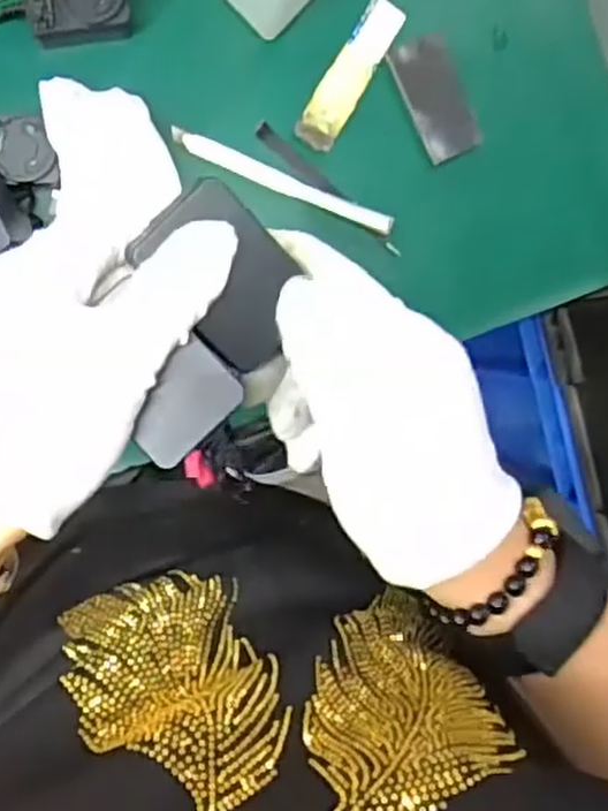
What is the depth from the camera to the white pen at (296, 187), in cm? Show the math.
Opposite edges: (172, 135), (391, 230)
Real span across the line of sight ≈ 14.5 cm
Apparent span = √((391 - 172)² + (230 - 135)²) = 239 px
Focal length ≈ 810 px
Distance from the camera = focal length · real span / apparent span = 810 · 14.5 / 239 = 49.1 cm
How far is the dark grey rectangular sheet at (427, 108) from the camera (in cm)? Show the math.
Opposite edges: (412, 39), (460, 155)
Real span across the line of sight ≈ 7.7 cm
Apparent span = √((460 - 412)² + (155 - 39)²) = 126 px
Distance from the camera = focal length · real span / apparent span = 810 · 7.7 / 126 = 49.5 cm
